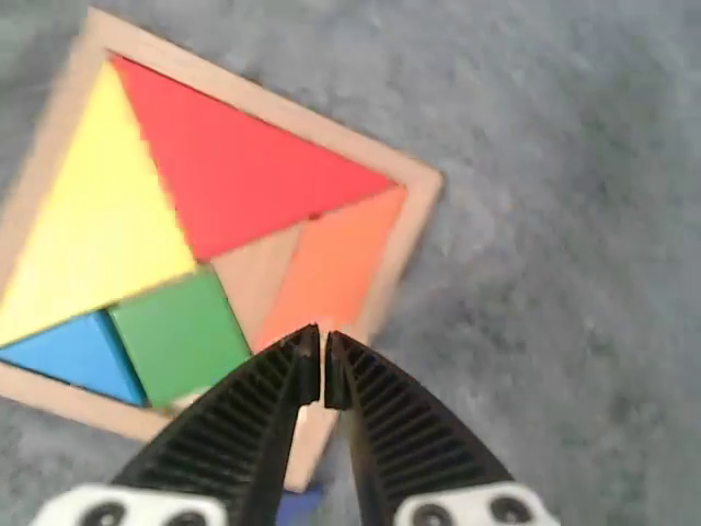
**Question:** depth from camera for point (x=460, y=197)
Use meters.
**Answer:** ~0.177 meters.

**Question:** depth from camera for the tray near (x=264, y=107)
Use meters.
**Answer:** ~0.158 meters.

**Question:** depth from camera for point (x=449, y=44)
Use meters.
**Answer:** ~0.173 meters.

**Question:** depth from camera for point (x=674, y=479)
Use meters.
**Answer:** ~0.195 meters.

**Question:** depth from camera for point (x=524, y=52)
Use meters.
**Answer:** ~0.176 meters.

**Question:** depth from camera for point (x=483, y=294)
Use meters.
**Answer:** ~0.181 meters.

